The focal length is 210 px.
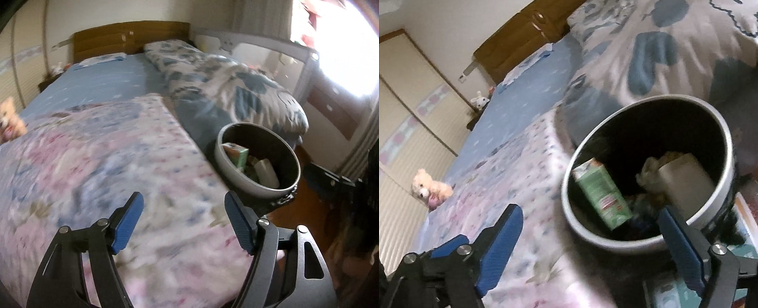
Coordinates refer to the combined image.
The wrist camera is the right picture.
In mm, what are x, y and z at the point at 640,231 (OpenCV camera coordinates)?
(87, 97, 236)

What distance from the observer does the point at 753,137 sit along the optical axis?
13.27 inches

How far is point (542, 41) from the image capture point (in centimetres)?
207.1

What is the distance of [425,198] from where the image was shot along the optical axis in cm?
71.8

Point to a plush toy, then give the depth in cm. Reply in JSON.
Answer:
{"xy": [430, 187], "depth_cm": 73.8}

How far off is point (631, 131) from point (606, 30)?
0.68 metres

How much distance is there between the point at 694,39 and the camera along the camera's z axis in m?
0.26

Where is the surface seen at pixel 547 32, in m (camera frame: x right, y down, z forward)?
(-0.258, -1.307, 2.011)

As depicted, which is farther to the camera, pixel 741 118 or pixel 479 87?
pixel 479 87

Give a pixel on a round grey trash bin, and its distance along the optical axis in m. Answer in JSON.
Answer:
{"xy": [581, 223], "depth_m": 0.221}

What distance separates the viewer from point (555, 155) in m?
0.38

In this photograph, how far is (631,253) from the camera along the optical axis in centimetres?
16.4

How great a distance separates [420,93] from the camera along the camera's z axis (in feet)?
6.45

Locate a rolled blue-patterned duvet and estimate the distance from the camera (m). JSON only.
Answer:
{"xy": [687, 42], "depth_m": 0.268}

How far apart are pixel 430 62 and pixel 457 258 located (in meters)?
3.12

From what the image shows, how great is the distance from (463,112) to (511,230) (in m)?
2.84

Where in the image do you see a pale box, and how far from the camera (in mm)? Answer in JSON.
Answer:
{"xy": [685, 186], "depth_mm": 208}

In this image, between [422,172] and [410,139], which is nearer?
[422,172]

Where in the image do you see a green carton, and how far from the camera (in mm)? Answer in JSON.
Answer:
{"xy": [601, 193], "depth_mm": 246}

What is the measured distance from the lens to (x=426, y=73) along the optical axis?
2122 mm

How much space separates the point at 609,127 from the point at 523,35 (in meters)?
2.23

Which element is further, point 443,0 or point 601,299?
point 443,0
